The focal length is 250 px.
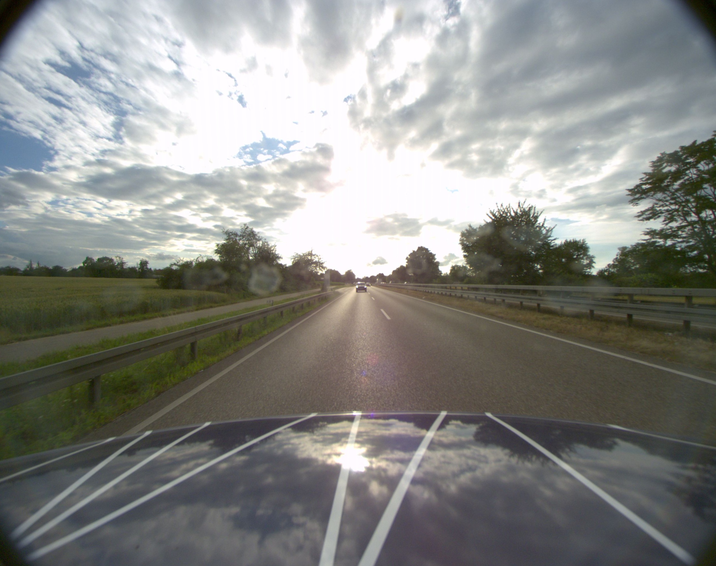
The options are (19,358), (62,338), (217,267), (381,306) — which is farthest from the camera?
(217,267)

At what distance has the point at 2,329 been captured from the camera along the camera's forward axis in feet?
28.1

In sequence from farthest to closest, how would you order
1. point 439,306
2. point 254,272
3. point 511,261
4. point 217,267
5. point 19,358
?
point 254,272
point 511,261
point 217,267
point 439,306
point 19,358

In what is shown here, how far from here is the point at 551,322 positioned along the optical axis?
29.0 feet

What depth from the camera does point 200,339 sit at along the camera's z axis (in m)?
5.50

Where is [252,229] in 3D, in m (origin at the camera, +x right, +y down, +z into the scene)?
(-18.53, -9.75, 43.66)

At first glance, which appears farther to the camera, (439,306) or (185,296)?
(185,296)

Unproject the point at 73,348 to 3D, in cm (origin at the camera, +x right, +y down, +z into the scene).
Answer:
(-884, 195, 779)

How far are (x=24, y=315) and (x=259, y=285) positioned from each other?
70.4ft

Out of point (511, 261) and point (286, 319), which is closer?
point (286, 319)

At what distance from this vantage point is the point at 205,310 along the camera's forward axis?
17.4m

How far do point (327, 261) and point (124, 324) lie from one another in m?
53.6

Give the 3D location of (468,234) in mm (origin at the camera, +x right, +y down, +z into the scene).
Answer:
(18448, -8692, 42498)

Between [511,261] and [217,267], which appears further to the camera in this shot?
[511,261]

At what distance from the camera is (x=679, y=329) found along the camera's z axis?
7.44m

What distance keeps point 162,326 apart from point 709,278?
1210 inches

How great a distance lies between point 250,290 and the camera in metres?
27.2

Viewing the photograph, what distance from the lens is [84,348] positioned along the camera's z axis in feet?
23.8

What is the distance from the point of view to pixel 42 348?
7882mm

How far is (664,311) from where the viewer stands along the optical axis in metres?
7.02

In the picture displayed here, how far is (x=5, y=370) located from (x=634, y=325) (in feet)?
56.7

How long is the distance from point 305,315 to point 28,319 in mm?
10270

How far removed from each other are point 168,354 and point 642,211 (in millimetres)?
28358
